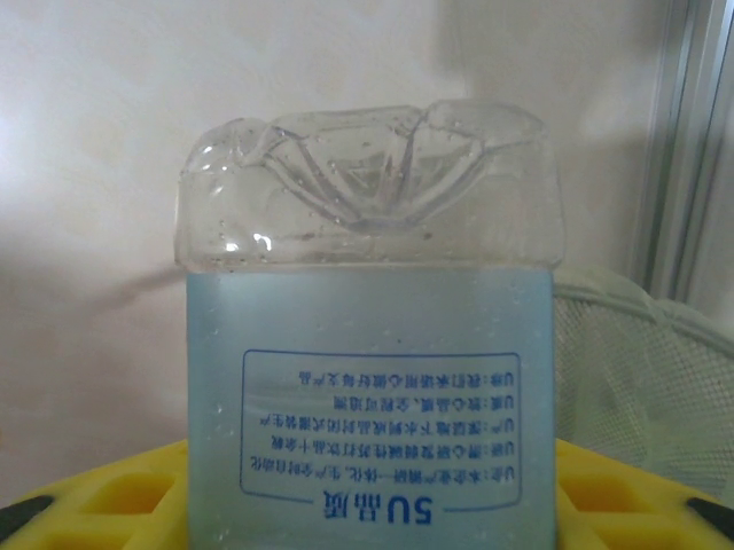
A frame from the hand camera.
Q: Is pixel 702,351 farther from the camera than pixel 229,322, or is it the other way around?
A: pixel 702,351
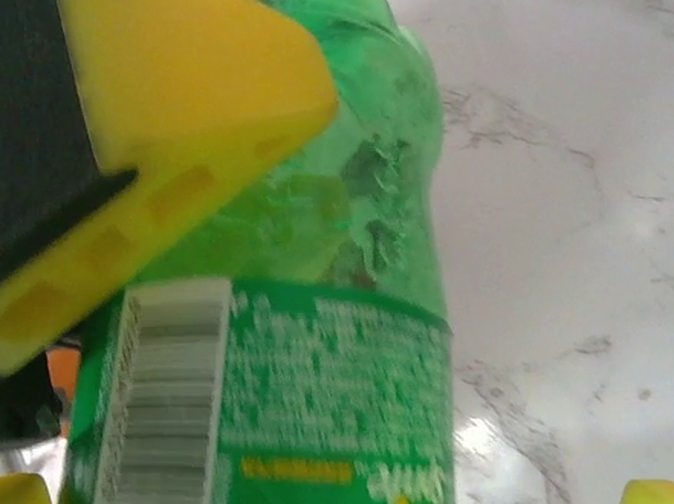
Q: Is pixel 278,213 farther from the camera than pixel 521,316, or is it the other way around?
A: pixel 521,316
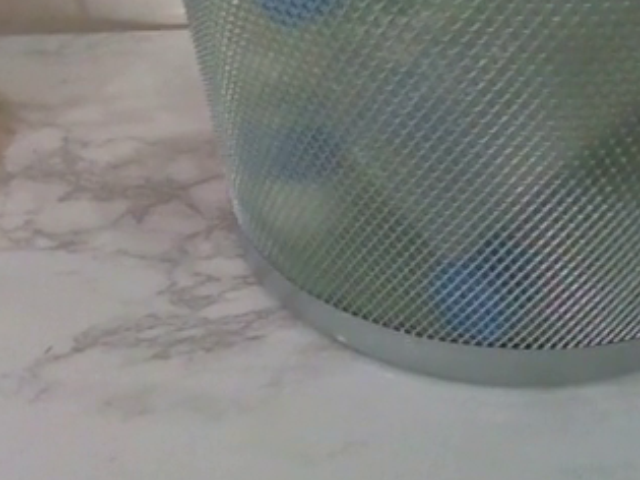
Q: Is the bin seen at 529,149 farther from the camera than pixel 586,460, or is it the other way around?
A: pixel 586,460
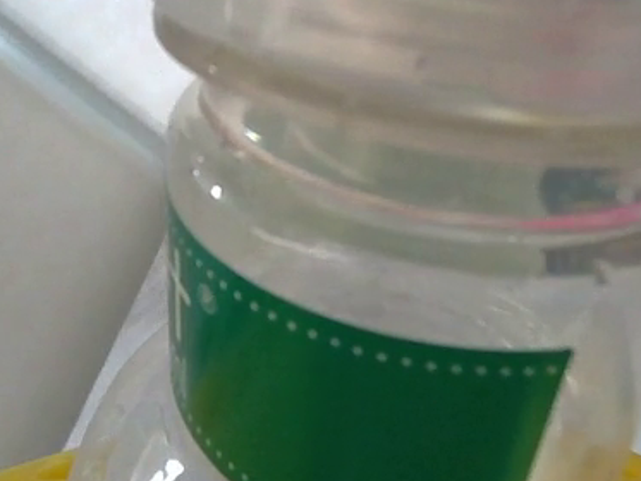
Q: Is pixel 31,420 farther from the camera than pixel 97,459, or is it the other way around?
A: pixel 31,420
